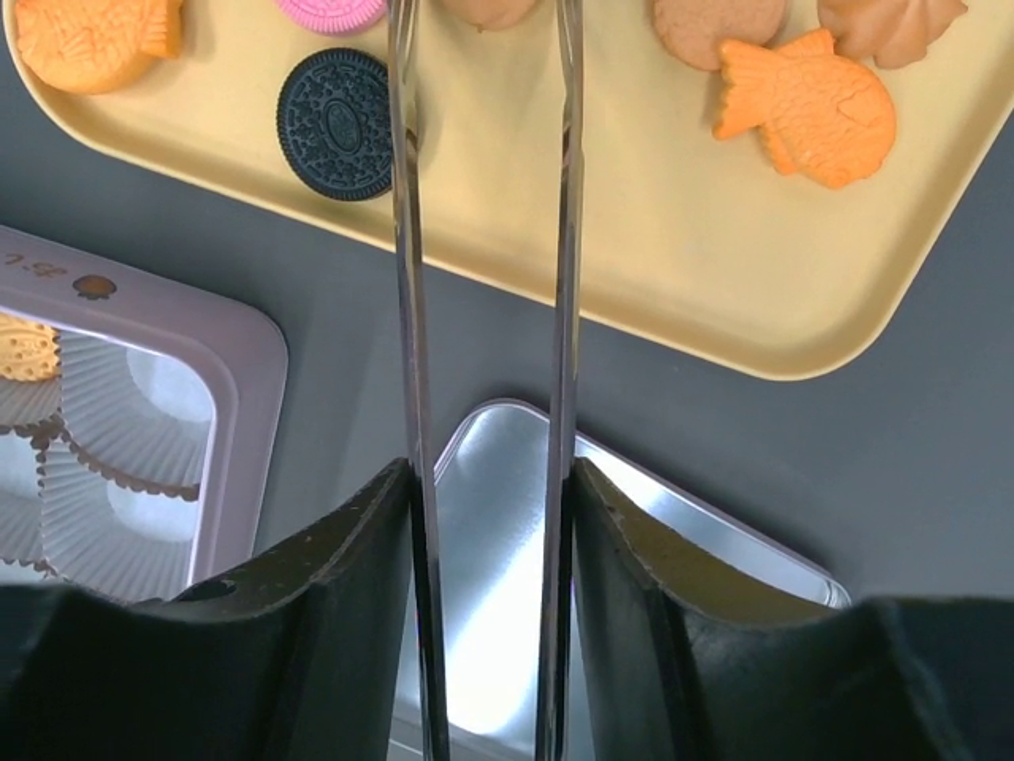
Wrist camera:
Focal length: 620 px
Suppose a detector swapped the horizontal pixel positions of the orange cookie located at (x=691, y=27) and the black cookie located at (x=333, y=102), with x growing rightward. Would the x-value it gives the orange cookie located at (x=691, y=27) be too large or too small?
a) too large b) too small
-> b)
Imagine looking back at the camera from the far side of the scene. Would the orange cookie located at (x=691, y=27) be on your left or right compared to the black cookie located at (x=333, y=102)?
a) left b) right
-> a)
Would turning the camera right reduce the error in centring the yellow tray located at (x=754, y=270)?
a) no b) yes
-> b)
